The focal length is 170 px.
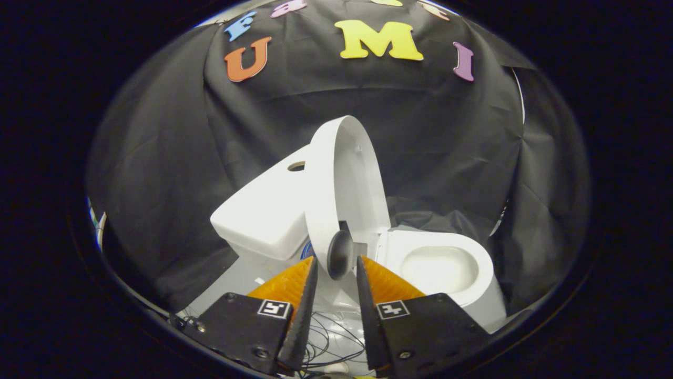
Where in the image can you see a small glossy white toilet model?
[368, 247]

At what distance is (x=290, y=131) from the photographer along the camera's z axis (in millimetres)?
832

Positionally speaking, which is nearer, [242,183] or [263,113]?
[263,113]

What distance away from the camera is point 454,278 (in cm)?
37.8

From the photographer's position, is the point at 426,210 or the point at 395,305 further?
the point at 426,210

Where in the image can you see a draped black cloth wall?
(157, 158)

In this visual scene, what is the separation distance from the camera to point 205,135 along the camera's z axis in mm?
700

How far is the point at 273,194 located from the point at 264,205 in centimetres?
2.7

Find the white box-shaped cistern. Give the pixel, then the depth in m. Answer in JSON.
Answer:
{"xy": [263, 210], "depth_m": 0.177}

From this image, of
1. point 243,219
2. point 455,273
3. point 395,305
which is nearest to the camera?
point 395,305

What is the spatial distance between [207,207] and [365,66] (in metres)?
1.236

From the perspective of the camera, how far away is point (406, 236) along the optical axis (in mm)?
481

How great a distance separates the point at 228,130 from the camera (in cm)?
78.6

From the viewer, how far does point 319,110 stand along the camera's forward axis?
2.508 feet

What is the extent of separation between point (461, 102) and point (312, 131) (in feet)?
2.857

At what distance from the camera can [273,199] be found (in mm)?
199

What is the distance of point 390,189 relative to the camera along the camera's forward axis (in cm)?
105.1

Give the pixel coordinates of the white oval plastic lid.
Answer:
(342, 184)

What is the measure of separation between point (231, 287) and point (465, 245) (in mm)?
1181

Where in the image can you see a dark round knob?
[339,255]

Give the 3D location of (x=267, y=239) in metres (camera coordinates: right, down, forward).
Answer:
(-0.068, 0.051, 0.141)

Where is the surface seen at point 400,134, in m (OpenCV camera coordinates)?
(0.316, -0.353, 0.819)
